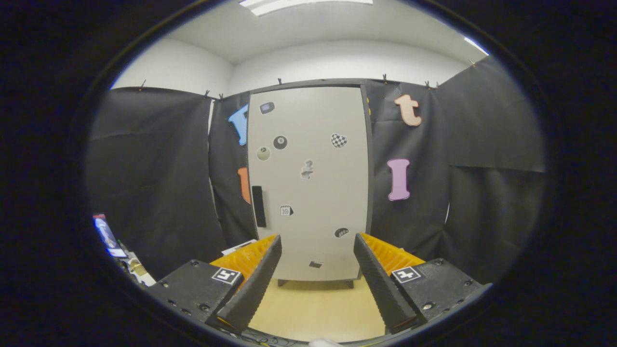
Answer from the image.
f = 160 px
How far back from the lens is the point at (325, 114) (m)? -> About 0.445 metres.
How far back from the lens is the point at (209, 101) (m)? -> About 1.022 metres.
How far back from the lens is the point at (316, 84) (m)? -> About 0.438 metres.
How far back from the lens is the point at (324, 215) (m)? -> About 0.475 metres.
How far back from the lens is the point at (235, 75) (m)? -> About 1.186 metres.
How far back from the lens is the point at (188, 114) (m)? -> About 0.843 metres.
